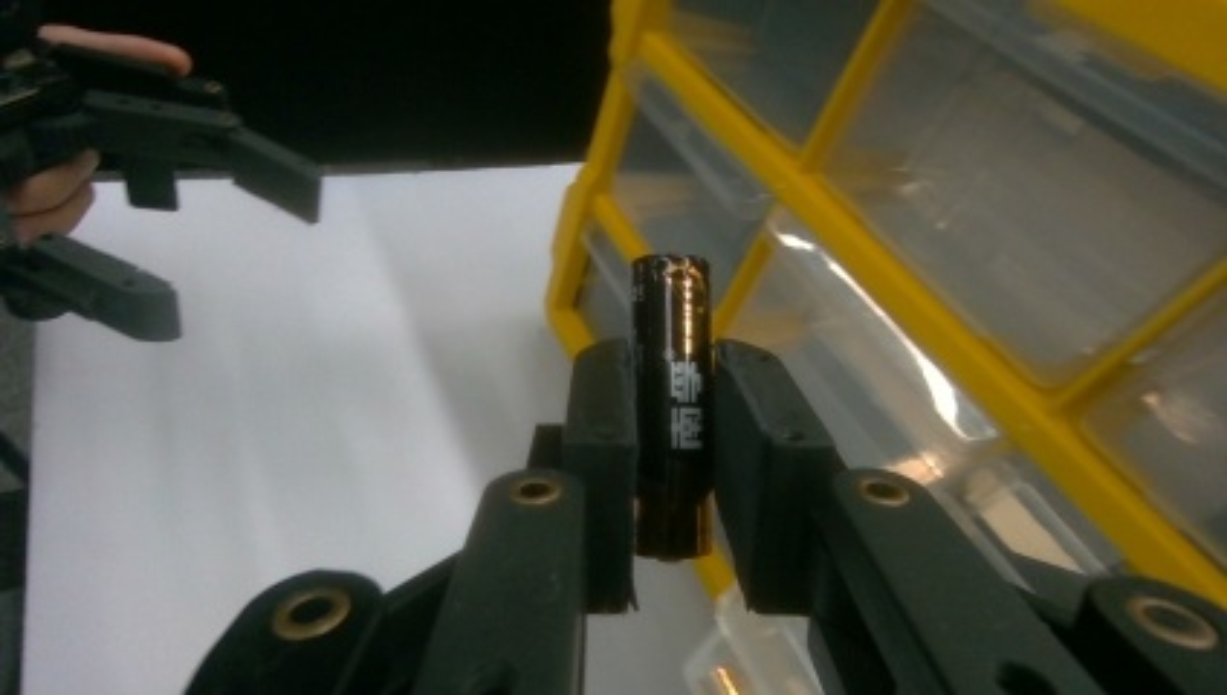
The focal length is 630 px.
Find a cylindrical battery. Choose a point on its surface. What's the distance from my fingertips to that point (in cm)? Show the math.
Where the fingertips would meet: at (662, 384), depth ≈ 11.2 cm
Cylindrical battery: at (669, 302), depth ≈ 9.9 cm
Ahead = object depth - fingertip depth = 9.9 - 11.2 = -1.3 cm
Right of the fingertips ≈ 0.0 cm
Down from the fingertips ≈ -1.4 cm
Total distance = sqrt(ahead^2 + right^2 + down^2) = sqrt((-1.3)^2 + 0.0^2 + (-1.4)^2) = 1.9 cm
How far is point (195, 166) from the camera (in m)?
0.249
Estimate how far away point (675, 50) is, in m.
0.292
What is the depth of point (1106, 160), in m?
0.164
